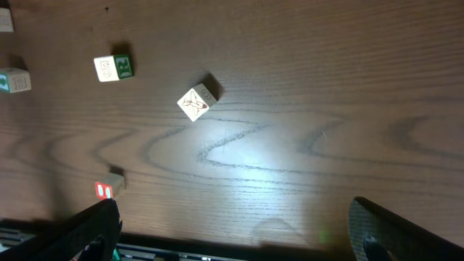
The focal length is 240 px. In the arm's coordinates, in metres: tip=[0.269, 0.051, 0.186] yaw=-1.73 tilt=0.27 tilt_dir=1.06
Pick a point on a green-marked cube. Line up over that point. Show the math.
Green-marked cube: pixel (113, 65)
Going straight down, the gripper lands at: (274, 104)
Offset right in the image ≈ -0.192 m
Offset up in the image ≈ 0.044 m
Image right, in the arm's axes = (cos(yaw), sin(yaw)) = (cos(-1.73), sin(-1.73)) = (-0.159, -0.987)
Image up, in the arm's axes = (-sin(yaw), cos(yaw)) = (0.987, -0.159)
Move = offset right × image right + offset up × image up = -0.192 × (-0.159, -0.987) + 0.044 × (0.987, -0.159) = (0.074, 0.183) m
Goal = tip + move = (0.269, 0.051) + (0.074, 0.183) = (0.343, 0.234) m
Distance to move = √(0.074² + 0.183²) = 0.197 m
Already lined up (within 0.02 m)? 0.197 ≥ 0.02, so no
